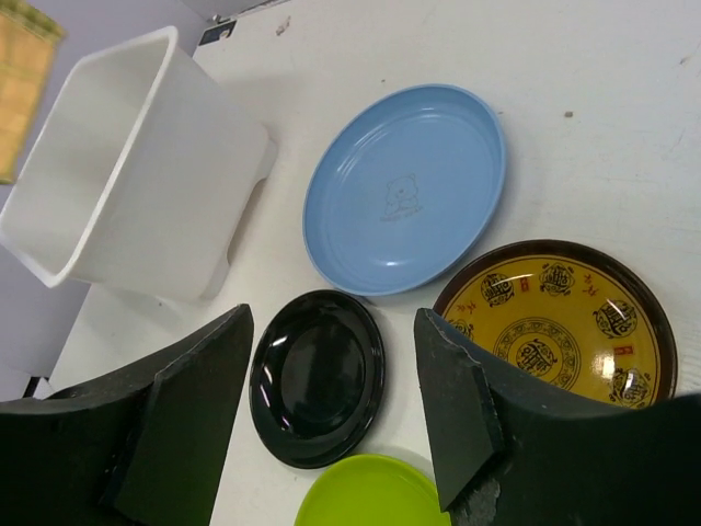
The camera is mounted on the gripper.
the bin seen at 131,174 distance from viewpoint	15.3 inches
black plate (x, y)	318,379
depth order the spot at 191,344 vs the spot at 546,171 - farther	The spot at 546,171
